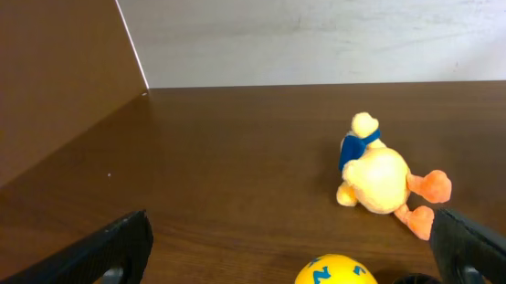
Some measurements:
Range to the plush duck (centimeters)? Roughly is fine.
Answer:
~29 cm
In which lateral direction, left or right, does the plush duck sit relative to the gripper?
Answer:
right
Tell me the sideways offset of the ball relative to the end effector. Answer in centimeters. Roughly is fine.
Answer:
right 3 cm
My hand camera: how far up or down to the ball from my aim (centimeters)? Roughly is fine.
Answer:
down 11 cm
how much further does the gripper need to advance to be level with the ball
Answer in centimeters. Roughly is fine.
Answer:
~6 cm
